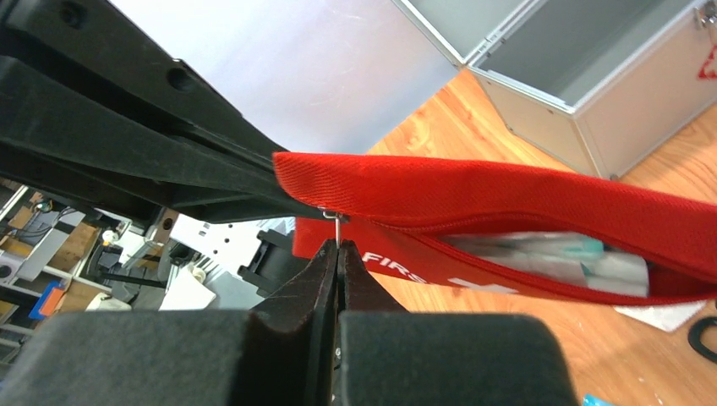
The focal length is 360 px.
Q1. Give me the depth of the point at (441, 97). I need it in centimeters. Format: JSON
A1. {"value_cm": 62}

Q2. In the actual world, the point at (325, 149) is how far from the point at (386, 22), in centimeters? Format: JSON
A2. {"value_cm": 26}

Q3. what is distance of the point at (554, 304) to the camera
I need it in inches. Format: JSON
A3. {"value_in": 13}

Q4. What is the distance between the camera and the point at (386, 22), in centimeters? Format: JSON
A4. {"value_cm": 60}

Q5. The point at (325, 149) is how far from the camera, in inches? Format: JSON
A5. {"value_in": 29}

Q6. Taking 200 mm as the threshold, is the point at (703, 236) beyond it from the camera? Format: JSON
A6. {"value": false}

